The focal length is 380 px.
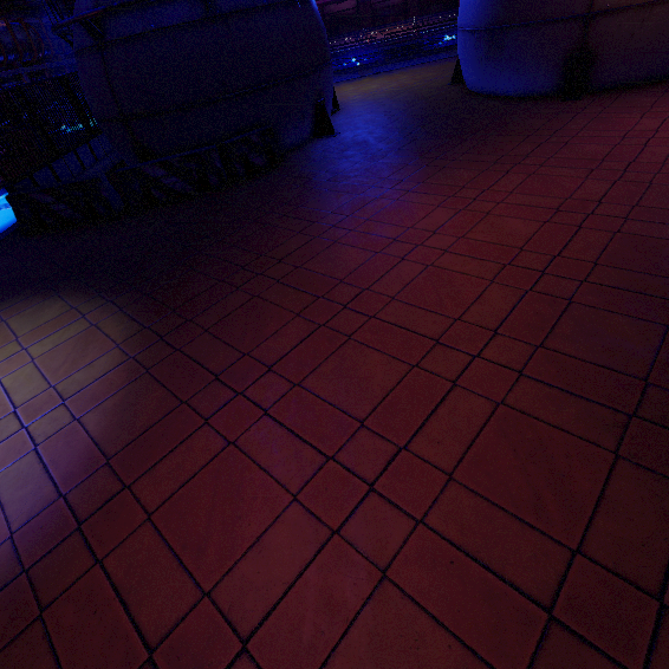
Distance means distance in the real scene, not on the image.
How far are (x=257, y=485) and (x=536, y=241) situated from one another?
15.9ft

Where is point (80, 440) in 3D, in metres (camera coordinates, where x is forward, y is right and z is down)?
(3.86, -2.66, 1.11)

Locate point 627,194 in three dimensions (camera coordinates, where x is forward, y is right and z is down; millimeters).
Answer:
(5967, 4470, -2129)

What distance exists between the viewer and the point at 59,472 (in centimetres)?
359

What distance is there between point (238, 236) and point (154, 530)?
214 inches

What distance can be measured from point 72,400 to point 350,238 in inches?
180

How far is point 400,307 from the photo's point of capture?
471cm

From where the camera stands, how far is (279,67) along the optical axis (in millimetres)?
9945

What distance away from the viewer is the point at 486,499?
278 cm

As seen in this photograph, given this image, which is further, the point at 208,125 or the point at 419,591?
the point at 208,125

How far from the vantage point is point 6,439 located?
4046mm

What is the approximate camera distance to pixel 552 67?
10527 mm

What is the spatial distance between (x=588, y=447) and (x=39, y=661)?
165 inches

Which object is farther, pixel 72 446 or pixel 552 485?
pixel 72 446

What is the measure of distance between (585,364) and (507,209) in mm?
3513

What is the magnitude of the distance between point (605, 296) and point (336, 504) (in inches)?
147

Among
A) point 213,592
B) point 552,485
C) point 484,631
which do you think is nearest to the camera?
point 484,631

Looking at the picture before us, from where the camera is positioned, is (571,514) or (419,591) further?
(571,514)

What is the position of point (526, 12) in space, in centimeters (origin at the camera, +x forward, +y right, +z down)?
(1015, 494, -828)

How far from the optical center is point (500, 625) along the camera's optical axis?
87.0 inches

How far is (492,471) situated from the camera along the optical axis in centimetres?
294

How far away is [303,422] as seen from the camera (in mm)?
3589

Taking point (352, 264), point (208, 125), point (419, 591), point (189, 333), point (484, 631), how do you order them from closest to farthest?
1. point (484, 631)
2. point (419, 591)
3. point (189, 333)
4. point (352, 264)
5. point (208, 125)
